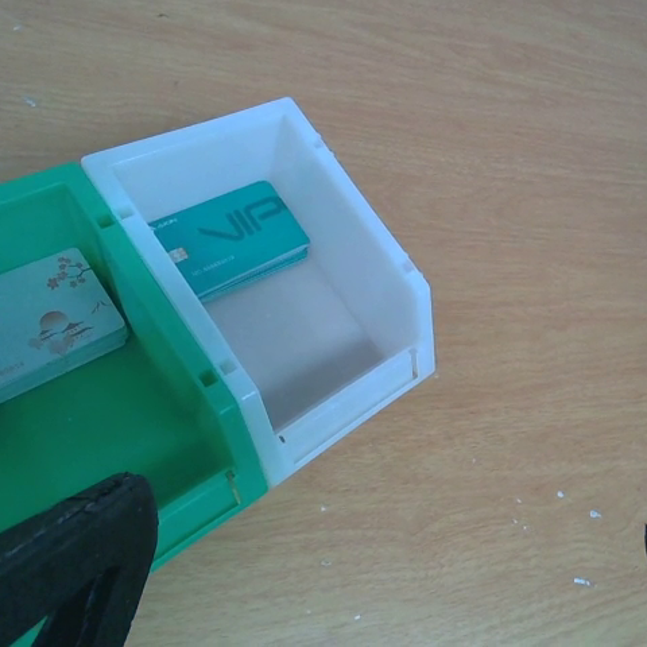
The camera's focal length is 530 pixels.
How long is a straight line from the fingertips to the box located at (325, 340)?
approx 25.3 centimetres
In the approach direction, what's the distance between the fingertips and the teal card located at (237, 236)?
About 24.5 centimetres along the axis.
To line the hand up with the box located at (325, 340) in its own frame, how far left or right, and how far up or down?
It's 5.1 centimetres left and 9.0 centimetres down in the gripper's frame.
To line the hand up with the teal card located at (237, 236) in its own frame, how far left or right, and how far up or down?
Move 10.4 centimetres left and 2.4 centimetres down.
